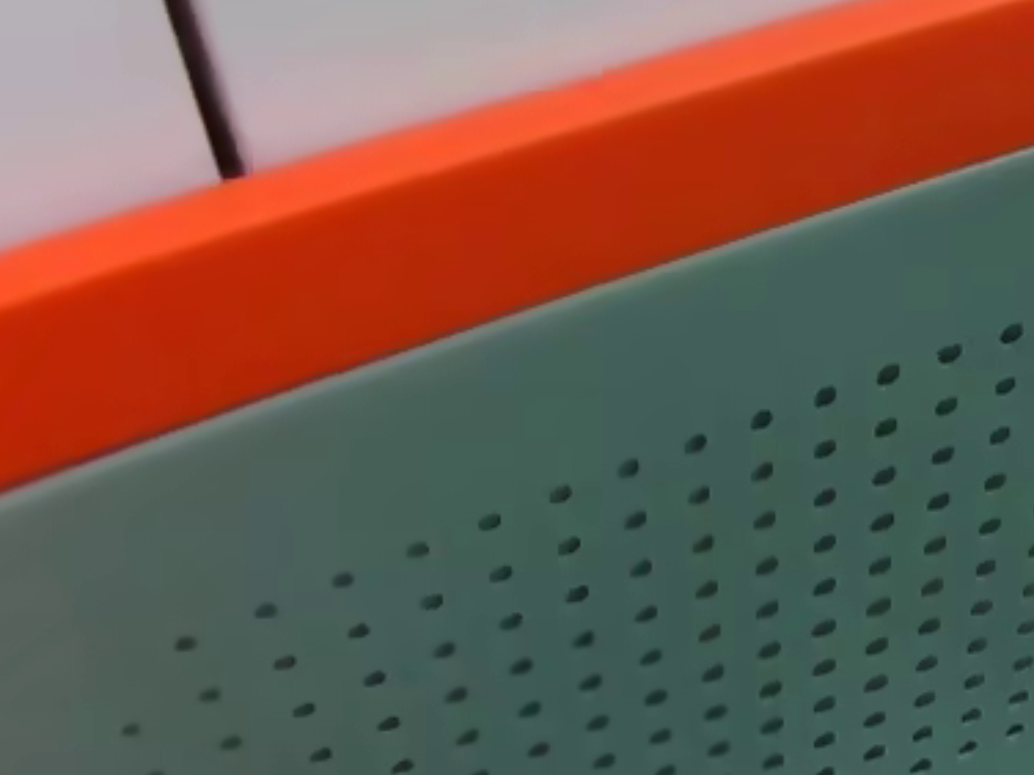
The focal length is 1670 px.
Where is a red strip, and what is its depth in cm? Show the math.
Position in the image: (752, 160)
Endpoints: (721, 40), (778, 224)
Span in pixels = sqrt((778 - 721)^2 + (224 - 40)^2) = 193 px
Actual span ≈ 2.3 cm
Distance = focal length * actual span / span in pixels = 1670 * 2.3 / 193 = 19.9 cm
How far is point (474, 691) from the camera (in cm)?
24.9
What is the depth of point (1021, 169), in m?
0.222
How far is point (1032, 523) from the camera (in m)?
0.278
